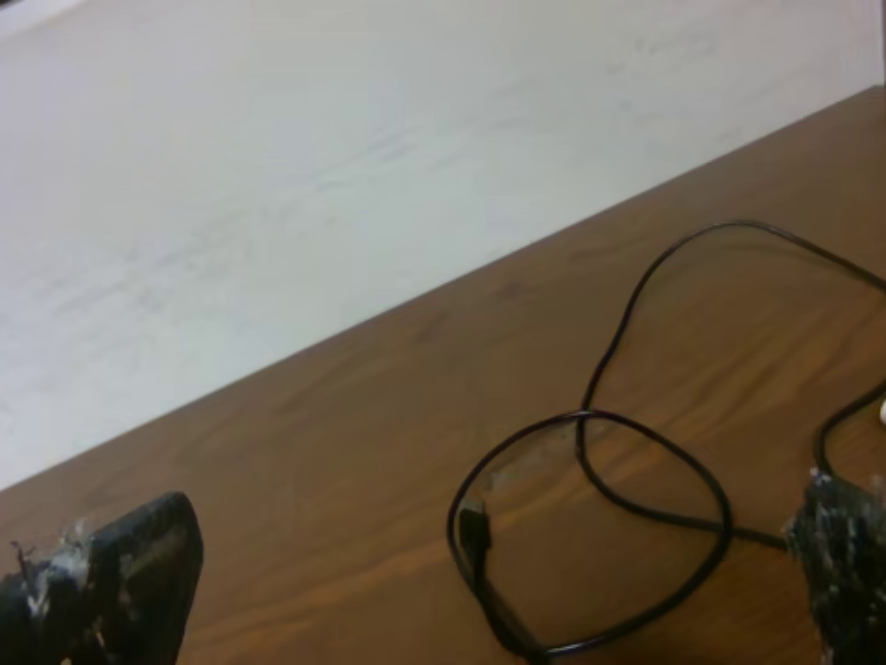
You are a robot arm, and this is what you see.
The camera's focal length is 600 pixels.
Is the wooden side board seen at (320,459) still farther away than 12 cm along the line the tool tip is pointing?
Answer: yes
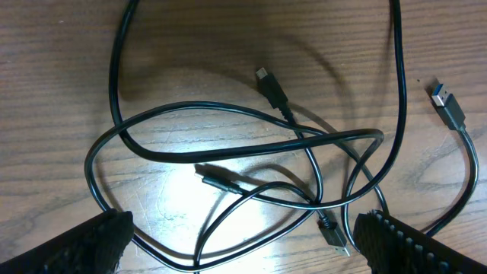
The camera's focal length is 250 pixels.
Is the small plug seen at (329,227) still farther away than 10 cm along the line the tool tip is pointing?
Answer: no
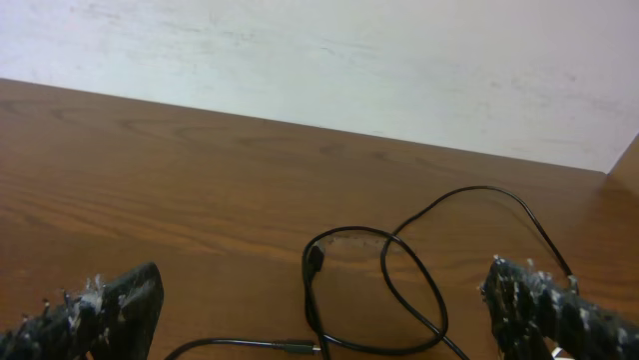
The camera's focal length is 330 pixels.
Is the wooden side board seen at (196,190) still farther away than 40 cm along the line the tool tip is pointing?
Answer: no
